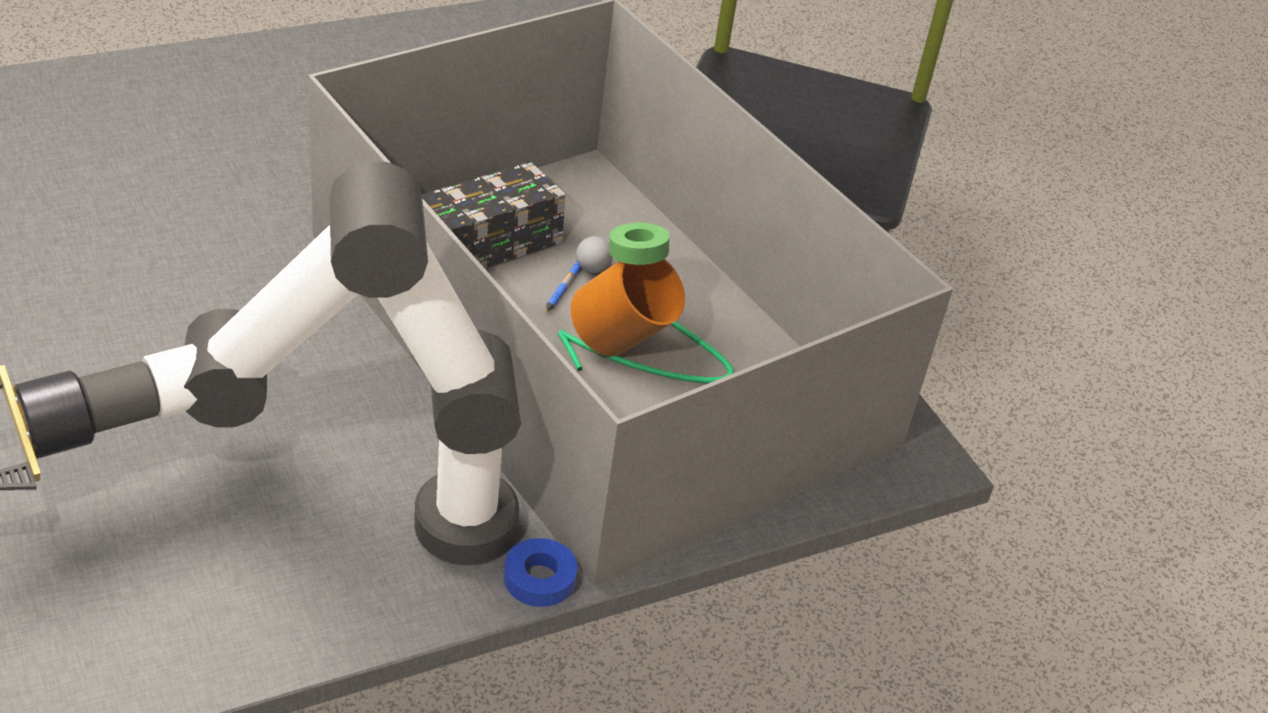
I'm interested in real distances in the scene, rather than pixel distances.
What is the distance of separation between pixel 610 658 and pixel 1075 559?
0.855 meters

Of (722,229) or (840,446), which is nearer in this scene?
(840,446)

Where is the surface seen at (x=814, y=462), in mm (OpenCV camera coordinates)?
(184, 109, 1651)

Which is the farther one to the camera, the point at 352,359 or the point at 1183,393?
the point at 1183,393

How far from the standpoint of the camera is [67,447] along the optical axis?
4.736ft

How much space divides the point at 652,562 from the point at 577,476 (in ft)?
0.453

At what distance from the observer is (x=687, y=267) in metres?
1.918

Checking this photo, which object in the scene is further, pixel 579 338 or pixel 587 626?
pixel 587 626

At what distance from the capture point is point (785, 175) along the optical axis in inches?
69.11

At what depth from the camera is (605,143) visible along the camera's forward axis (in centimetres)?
205.1

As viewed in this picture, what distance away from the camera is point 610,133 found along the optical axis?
6.669 feet

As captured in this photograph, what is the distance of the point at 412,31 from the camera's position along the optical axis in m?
2.238

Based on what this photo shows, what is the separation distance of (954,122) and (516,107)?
207.1cm

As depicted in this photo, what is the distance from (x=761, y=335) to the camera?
1.842 m

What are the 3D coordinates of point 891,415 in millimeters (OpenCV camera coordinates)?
(268, 62, 1683)

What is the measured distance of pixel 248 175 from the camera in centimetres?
195.9

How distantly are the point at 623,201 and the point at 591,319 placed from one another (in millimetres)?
306
